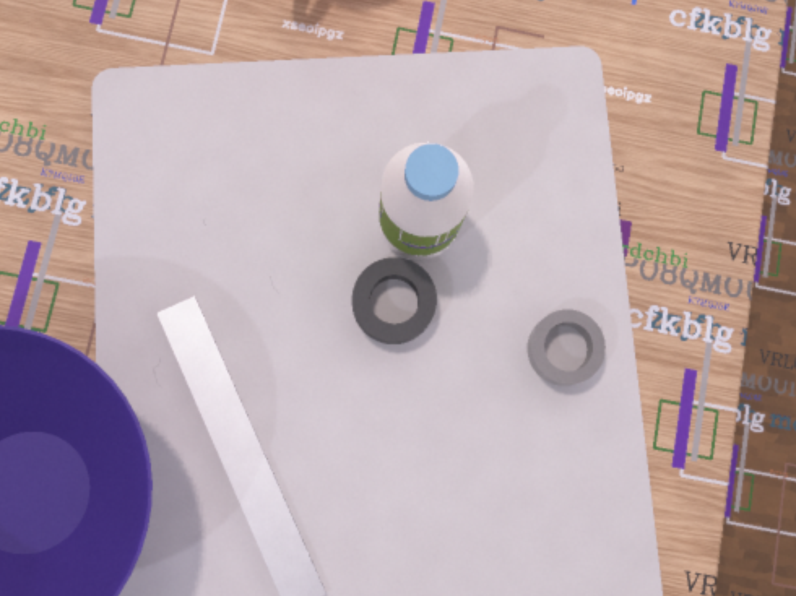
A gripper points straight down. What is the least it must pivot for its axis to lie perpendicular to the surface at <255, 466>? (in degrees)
0
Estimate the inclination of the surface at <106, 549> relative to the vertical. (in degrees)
33
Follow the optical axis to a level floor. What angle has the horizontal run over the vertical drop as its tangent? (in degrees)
8
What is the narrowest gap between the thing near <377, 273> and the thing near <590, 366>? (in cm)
6.5
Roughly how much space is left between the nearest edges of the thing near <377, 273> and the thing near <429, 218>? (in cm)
0.4
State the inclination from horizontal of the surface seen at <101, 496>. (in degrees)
51
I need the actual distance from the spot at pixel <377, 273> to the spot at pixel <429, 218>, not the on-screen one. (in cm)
8.9
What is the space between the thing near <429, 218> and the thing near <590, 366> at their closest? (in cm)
7.8
